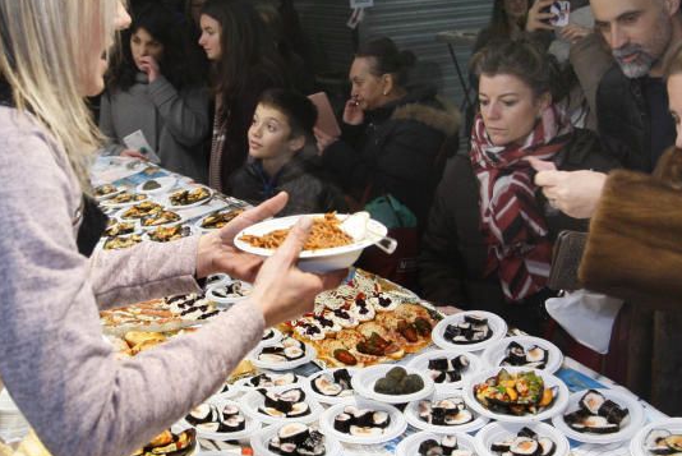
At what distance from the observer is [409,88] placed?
3.85m

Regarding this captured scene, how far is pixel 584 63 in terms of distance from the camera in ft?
9.65

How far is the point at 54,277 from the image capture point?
3.51 feet

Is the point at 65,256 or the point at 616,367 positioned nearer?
the point at 65,256

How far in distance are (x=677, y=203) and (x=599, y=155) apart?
39 centimetres

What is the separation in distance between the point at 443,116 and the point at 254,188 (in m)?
1.20

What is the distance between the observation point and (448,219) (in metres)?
3.55

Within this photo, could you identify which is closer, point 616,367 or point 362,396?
point 362,396

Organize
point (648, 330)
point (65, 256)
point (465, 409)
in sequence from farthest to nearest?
1. point (648, 330)
2. point (465, 409)
3. point (65, 256)

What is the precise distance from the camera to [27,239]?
3.46 ft

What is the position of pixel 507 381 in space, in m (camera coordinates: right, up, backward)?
(0.41, -0.38, -2.14)

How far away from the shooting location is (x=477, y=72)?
3.37 meters

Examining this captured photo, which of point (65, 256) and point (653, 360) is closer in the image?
point (65, 256)

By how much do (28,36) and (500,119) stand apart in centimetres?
232

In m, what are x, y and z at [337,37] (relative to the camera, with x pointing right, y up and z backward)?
(-0.02, 0.91, -4.10)

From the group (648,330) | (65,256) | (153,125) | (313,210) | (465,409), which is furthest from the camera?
(153,125)

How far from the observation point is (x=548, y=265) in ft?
10.4

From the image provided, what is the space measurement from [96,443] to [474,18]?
285 cm

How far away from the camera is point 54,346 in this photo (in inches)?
42.0

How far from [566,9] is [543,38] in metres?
0.13

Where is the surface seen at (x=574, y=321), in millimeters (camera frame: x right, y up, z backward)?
(801, -321, -3025)

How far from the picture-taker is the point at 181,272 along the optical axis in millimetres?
1809

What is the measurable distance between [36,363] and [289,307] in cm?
48
